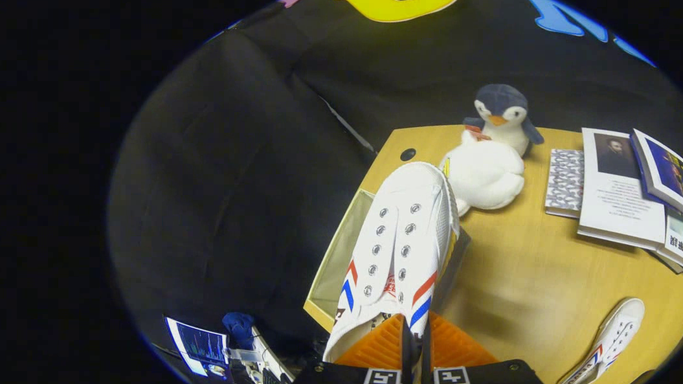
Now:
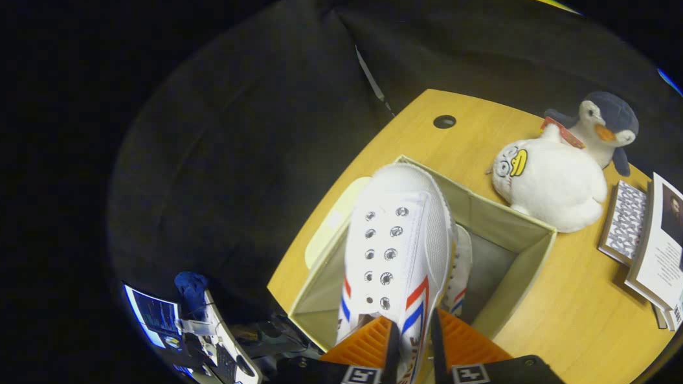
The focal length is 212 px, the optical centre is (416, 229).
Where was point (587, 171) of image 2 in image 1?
[496, 154]
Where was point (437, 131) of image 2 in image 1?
[403, 164]
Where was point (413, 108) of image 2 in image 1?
[386, 149]
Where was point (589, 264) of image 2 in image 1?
[542, 228]
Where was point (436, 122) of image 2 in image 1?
[402, 156]
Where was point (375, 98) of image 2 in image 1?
[361, 147]
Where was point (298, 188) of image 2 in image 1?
[319, 233]
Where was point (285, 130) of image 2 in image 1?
[295, 187]
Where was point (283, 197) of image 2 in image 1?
[308, 242]
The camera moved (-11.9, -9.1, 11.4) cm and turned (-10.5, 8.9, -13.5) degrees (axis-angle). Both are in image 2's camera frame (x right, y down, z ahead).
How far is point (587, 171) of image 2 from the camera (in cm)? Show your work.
In image 1: (496, 154)
Lens distortion: too large to triangulate
Depth by eye ≈ 22.6 cm
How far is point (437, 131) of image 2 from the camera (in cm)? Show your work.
In image 1: (403, 164)
Lens distortion: too large to triangulate
Depth by eye ≈ 47.4 cm
